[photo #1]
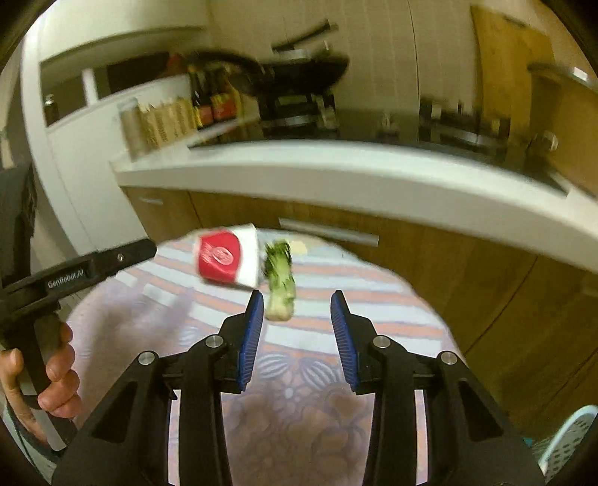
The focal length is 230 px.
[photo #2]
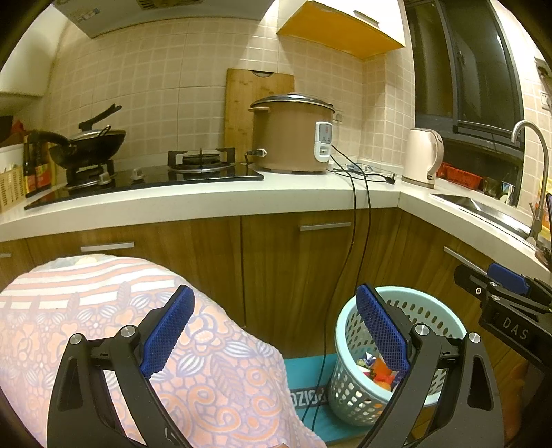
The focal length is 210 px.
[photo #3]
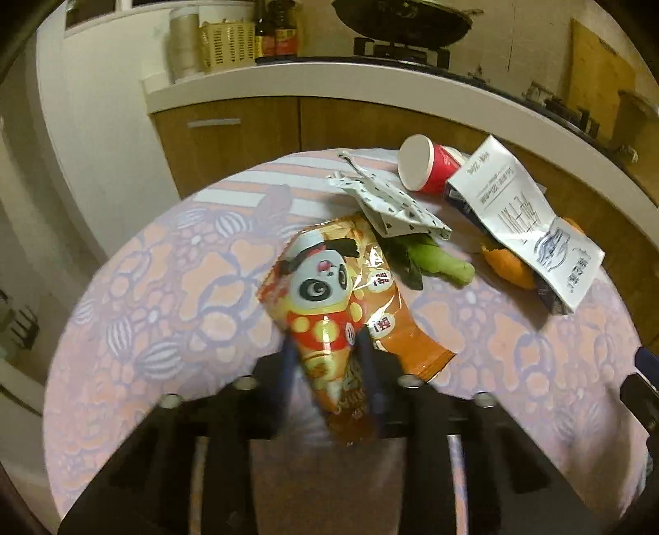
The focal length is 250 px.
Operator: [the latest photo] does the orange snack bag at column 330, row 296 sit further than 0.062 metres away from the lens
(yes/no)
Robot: Yes.
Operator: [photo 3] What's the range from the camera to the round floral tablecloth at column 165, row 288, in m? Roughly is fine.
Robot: Approx. 0.14 metres.
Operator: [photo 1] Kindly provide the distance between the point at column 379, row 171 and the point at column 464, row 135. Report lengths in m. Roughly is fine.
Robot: Approx. 0.27 metres.
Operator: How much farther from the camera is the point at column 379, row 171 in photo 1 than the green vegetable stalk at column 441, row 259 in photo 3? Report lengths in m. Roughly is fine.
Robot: 0.06 metres.
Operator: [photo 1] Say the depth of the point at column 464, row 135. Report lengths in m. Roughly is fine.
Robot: Approx. 0.31 metres.
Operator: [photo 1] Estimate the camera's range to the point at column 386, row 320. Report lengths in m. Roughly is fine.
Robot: Approx. 0.20 metres.
